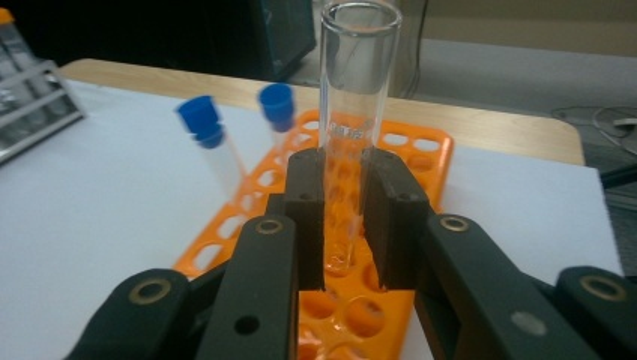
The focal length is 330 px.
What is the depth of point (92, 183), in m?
0.314
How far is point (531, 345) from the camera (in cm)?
4.5
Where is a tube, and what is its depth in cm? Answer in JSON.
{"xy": [352, 36], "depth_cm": 6.2}
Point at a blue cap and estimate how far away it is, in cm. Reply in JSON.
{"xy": [275, 96], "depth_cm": 15.0}
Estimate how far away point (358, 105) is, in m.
0.073
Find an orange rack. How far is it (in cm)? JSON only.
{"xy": [352, 315], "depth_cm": 15.0}
